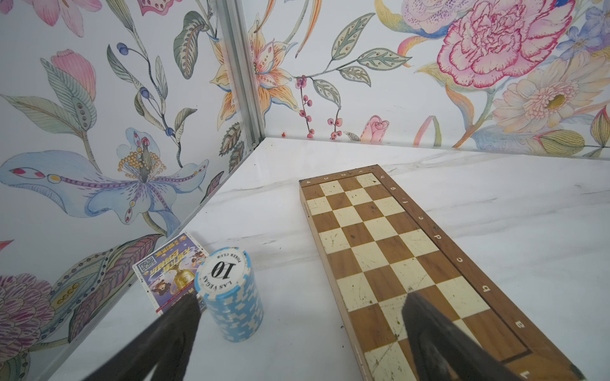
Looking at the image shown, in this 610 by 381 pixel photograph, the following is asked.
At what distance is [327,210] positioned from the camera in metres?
0.245

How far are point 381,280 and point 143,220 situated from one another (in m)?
0.320

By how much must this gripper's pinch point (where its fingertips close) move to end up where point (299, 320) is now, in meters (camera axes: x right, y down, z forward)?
(-0.002, 0.057, 0.086)

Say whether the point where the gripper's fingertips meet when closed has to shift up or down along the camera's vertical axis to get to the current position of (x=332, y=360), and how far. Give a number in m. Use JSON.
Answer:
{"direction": "down", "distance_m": 0.072}

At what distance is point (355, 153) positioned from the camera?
15.77 inches

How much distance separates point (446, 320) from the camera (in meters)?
0.080

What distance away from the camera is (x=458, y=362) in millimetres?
70

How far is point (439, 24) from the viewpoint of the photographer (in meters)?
0.340

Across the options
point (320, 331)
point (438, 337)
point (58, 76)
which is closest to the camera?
point (438, 337)

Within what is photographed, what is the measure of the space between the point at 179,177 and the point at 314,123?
288mm

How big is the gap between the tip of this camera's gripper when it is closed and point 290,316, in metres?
0.106

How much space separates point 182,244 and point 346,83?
1.251 ft

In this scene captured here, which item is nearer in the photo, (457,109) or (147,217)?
(147,217)

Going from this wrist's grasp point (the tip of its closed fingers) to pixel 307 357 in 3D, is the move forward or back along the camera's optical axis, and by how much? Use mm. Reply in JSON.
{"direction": "forward", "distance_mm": 67}

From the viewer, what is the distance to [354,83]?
16.41 inches

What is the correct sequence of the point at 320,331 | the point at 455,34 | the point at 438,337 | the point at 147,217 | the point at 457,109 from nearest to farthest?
1. the point at 438,337
2. the point at 320,331
3. the point at 147,217
4. the point at 455,34
5. the point at 457,109

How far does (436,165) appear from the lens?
352 mm

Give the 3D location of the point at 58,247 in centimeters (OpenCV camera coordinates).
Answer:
(-25.8, 6.2, 22.7)

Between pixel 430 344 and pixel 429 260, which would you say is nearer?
pixel 430 344

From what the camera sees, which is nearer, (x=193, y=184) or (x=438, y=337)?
(x=438, y=337)

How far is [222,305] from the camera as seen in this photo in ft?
0.475

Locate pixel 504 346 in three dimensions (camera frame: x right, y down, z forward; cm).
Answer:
(13.2, 9.9, 13.9)

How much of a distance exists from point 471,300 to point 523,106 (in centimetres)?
38.1

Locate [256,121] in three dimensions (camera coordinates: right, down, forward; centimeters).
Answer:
(-10.6, -14.1, 49.9)

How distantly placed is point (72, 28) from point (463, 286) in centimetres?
43.0

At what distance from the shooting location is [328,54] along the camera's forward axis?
0.404 m

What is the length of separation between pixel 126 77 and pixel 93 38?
0.043 metres
